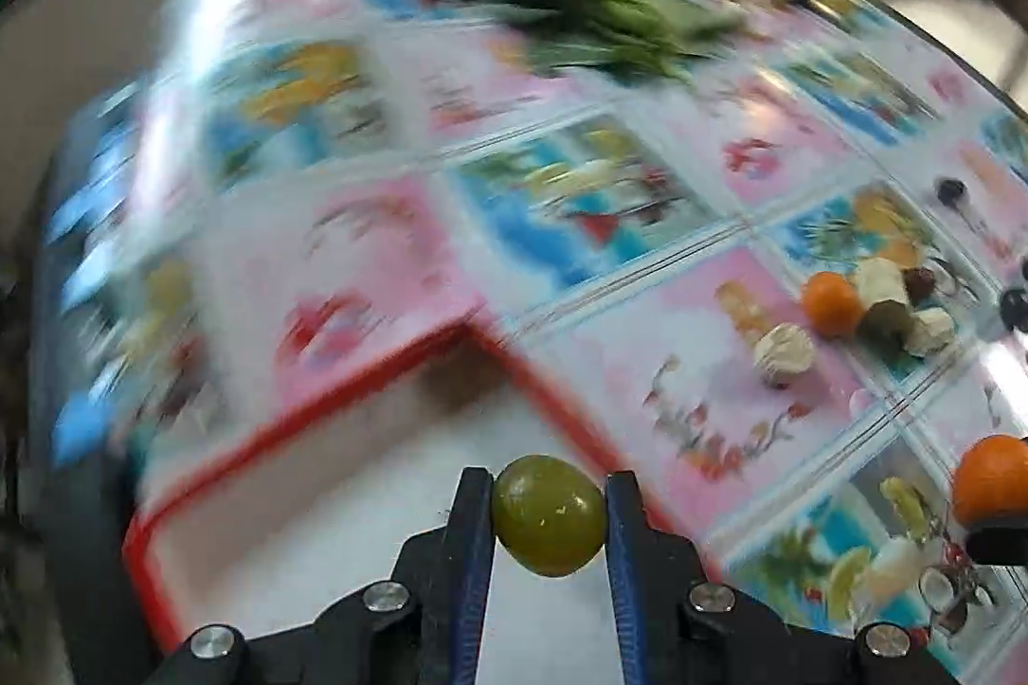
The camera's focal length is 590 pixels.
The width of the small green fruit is 2.5cm.
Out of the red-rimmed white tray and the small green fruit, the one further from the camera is the red-rimmed white tray.
